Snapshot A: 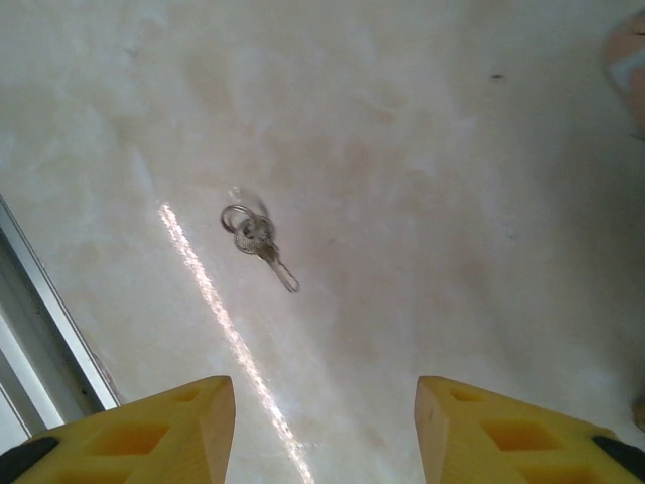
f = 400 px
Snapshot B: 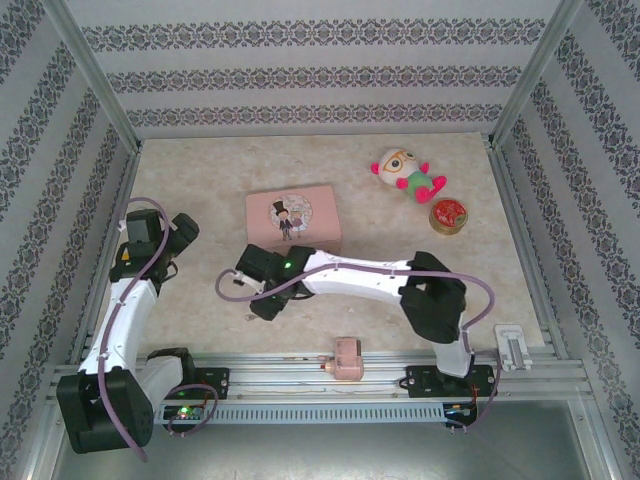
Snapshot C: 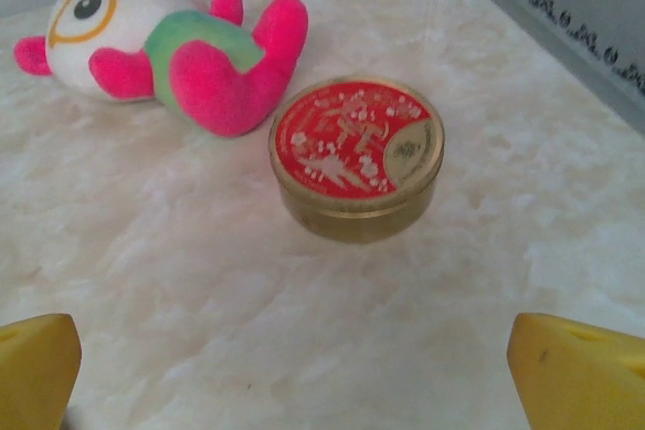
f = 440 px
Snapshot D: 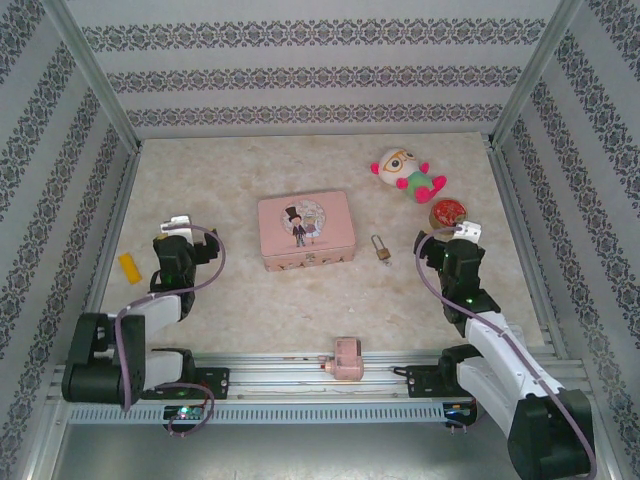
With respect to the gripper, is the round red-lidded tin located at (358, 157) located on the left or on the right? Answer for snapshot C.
right
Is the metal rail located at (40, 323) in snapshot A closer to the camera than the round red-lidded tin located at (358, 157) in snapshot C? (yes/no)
yes
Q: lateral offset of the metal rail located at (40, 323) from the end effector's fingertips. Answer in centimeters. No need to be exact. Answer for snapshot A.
left by 12 cm
